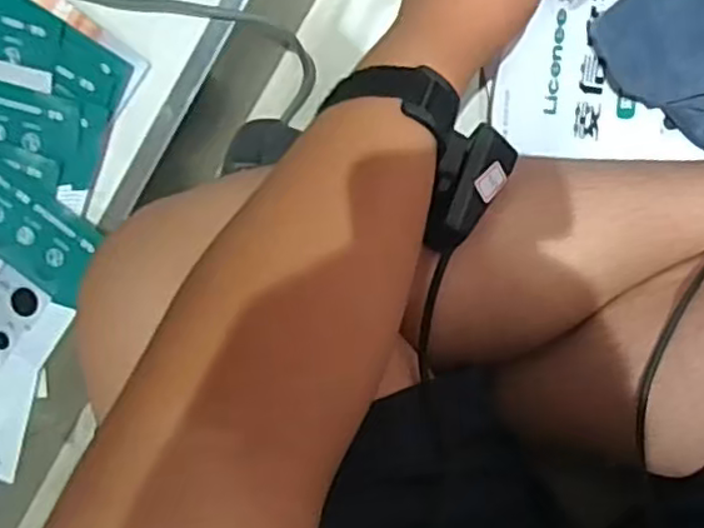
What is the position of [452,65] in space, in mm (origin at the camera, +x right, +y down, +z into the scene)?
(54, -103, 376)

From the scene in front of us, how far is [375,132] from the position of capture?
0.354 meters

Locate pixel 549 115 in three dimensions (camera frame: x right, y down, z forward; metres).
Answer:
(0.149, -0.111, 0.526)

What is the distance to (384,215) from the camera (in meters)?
0.346

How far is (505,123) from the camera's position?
0.518m

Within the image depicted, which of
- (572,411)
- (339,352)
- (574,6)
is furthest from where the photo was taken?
(574,6)

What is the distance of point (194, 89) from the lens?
539mm

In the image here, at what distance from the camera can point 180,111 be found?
1.782 ft

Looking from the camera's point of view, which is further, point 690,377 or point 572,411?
point 572,411

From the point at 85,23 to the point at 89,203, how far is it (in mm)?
121

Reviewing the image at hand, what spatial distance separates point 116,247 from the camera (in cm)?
42.3

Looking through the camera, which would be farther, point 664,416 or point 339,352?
point 664,416

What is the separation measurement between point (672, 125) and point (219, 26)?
1.102 feet

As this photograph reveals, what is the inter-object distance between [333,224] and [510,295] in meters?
0.132

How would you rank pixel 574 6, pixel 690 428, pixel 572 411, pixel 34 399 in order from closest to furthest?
pixel 690 428 < pixel 572 411 < pixel 574 6 < pixel 34 399

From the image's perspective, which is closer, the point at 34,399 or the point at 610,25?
the point at 610,25

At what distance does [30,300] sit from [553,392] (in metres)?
0.367

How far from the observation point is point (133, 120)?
54.5cm

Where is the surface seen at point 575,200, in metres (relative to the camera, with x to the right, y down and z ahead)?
(0.137, -0.039, 0.426)

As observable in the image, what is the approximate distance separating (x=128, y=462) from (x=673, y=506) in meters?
0.306

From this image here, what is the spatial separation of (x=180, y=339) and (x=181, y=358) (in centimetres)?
1.1

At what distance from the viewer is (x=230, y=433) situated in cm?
29.7

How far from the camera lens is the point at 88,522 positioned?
0.273 meters
